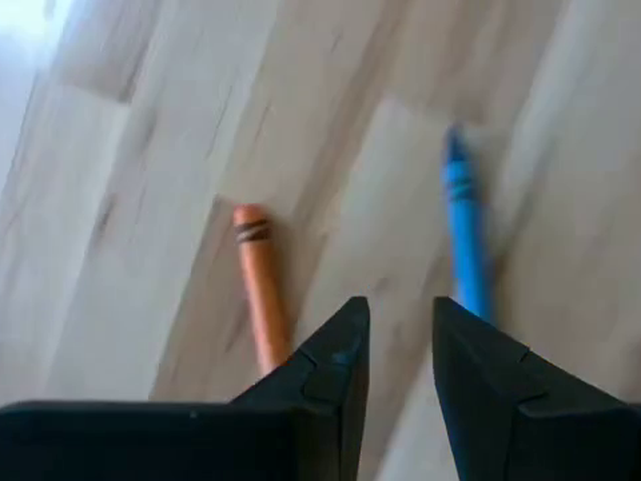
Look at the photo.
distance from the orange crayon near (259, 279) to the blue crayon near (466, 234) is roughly sixty-eight millimetres
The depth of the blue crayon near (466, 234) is one hundred twenty-five millimetres.
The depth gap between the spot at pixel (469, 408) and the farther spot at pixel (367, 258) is sixty-seven millimetres.
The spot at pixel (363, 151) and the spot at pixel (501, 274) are fifty-eight millimetres apart.
